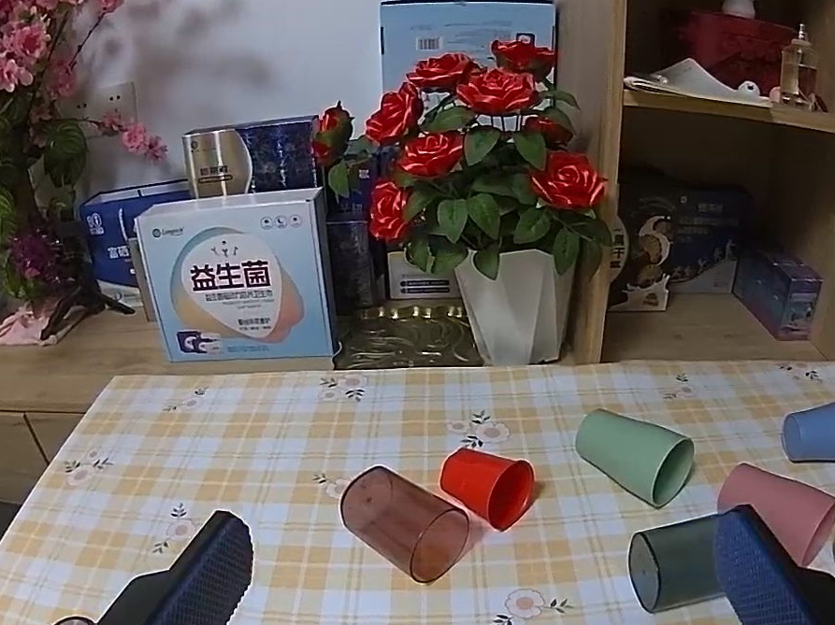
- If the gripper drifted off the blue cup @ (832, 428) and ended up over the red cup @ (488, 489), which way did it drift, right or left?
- left
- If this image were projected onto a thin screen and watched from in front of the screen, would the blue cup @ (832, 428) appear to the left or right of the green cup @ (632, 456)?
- right
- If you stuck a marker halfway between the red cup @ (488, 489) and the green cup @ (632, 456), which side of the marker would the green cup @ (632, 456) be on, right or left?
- right
